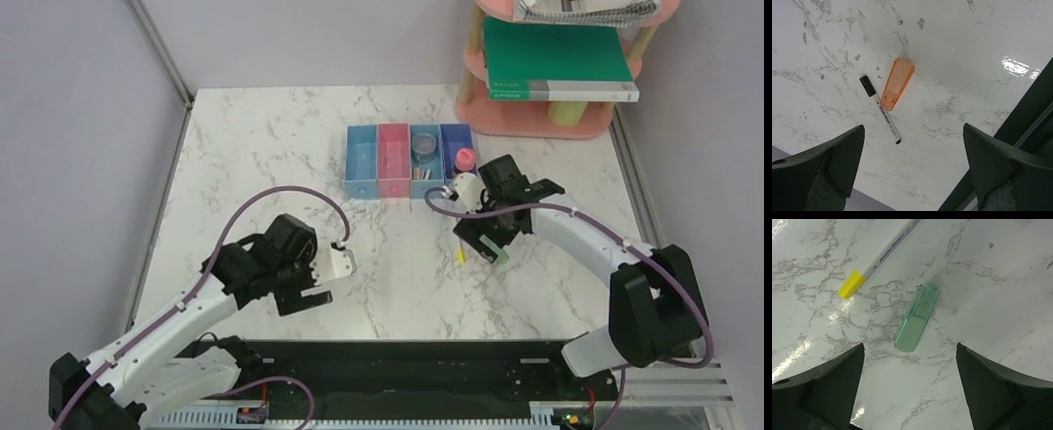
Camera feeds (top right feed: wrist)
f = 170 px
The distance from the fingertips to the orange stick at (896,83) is 95 mm.
